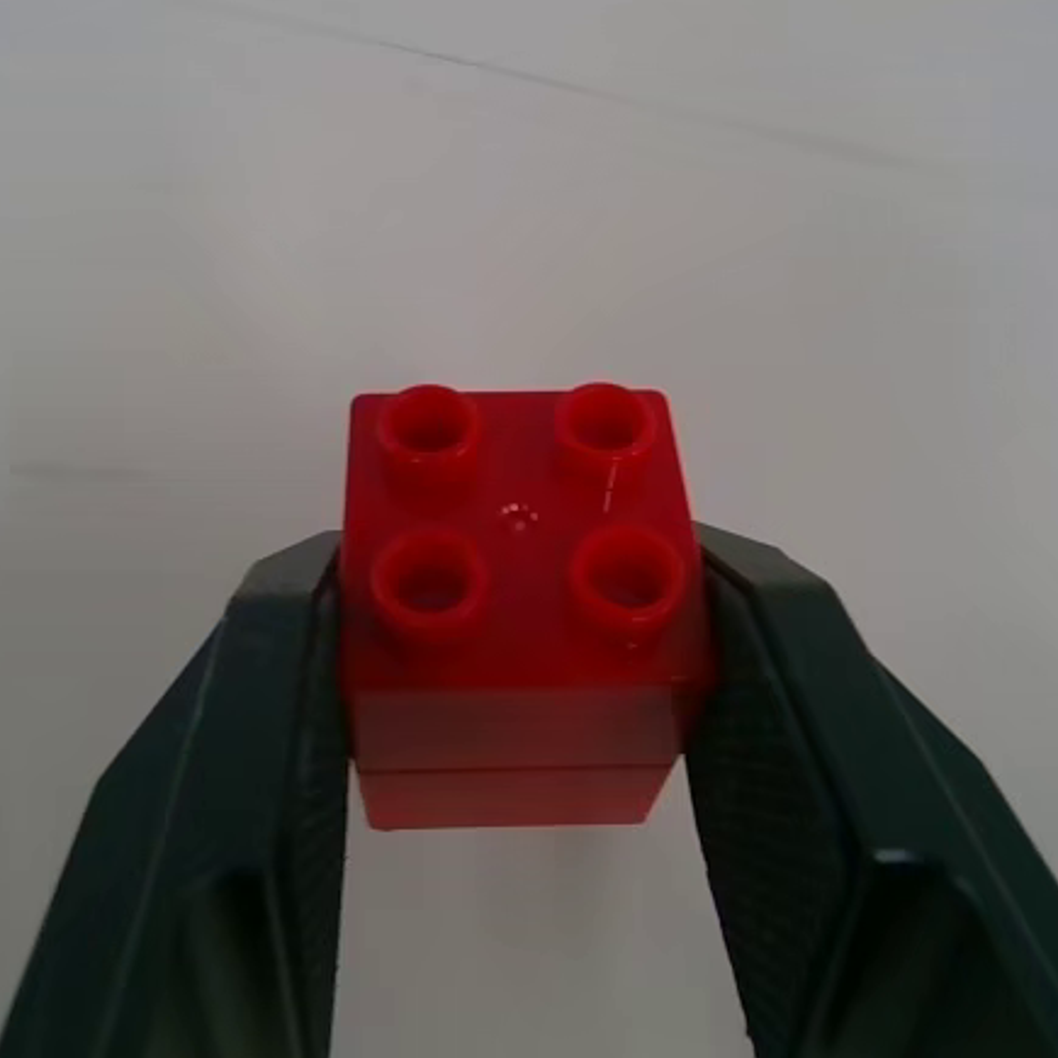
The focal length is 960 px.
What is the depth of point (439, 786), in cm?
9.0
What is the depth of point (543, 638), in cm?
7.7
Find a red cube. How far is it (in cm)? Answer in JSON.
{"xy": [519, 604], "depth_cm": 7.8}
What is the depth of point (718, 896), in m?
0.075
